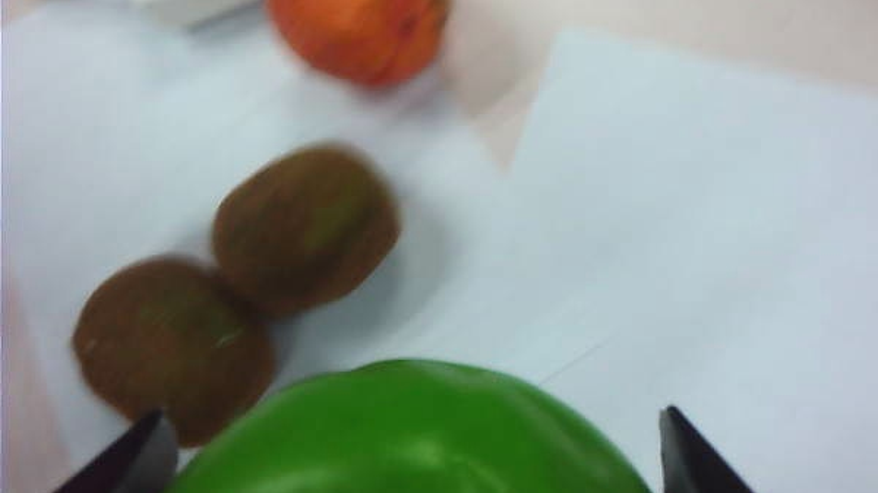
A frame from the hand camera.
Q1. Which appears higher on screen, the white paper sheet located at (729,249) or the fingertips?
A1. The white paper sheet located at (729,249).

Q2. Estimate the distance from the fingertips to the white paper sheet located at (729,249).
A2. 20.1 centimeters.

